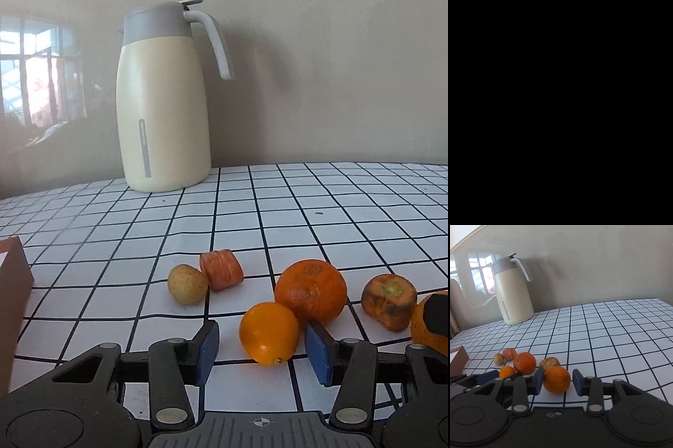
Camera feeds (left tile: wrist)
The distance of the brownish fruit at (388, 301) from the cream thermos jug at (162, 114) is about 14 inches.
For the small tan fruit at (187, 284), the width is 1 inch.
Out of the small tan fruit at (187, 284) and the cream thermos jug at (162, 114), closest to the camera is the small tan fruit.
